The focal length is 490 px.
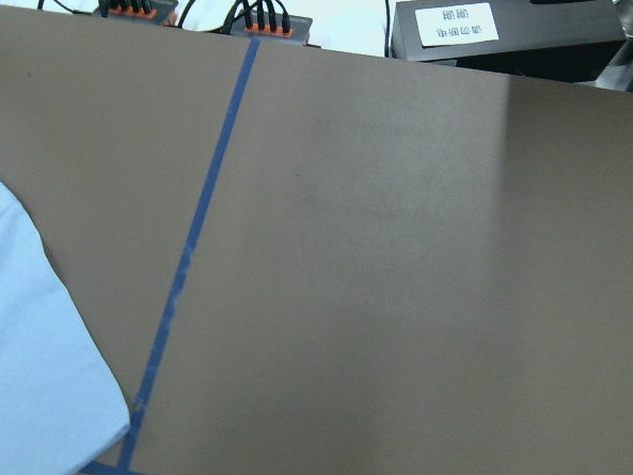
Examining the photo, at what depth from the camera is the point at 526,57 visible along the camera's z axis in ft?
1.722

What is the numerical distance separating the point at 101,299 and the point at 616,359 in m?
0.410

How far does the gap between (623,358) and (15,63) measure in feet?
2.017

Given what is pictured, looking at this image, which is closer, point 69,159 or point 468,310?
point 468,310

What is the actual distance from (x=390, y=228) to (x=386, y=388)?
0.129 metres

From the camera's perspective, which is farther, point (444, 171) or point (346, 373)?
point (444, 171)

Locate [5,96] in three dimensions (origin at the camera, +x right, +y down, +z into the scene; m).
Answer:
(-0.309, -0.140, 0.484)

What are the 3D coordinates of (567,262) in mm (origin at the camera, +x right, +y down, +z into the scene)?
(203, 20, 403)

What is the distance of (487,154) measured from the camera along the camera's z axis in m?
0.438

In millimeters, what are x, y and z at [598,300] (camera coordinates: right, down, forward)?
(221, 49, 391)

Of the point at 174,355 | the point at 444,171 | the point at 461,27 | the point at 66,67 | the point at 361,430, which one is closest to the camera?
the point at 361,430

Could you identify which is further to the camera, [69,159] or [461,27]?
[461,27]

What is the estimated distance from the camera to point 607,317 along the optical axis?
0.386 meters

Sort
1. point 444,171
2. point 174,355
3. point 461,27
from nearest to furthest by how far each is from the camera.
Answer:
point 174,355, point 444,171, point 461,27

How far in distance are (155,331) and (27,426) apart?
119 mm

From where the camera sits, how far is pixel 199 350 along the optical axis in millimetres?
394

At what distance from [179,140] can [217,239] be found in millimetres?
107

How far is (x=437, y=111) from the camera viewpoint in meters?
0.455

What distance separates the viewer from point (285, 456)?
14.35 inches

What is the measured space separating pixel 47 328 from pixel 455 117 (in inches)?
15.64

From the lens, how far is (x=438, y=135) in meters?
0.446

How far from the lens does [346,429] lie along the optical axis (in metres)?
0.368

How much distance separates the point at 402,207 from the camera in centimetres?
42.5
